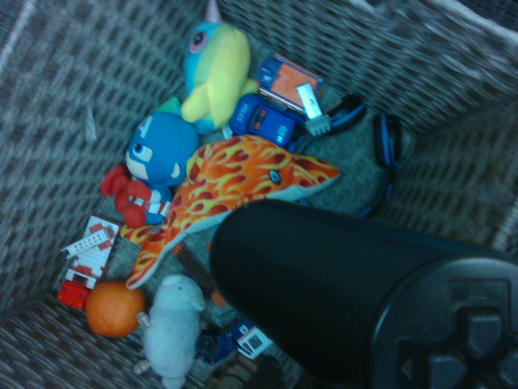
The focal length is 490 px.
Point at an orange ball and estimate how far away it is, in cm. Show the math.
Position in the image: (114, 308)
Edge pixels: (86, 298), (136, 318)
Apparent size = √((136 − 86)² + (318 − 298)²) = 54 px
Physical size ≈ 7.1 cm
Depth = focal length × physical size / apparent size = 490 × 7.1 / 54 = 64.4 cm
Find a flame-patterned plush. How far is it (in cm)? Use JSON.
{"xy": [235, 182], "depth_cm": 60.4}
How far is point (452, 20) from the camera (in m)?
0.36
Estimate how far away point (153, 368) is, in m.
0.64
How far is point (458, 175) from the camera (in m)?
0.47
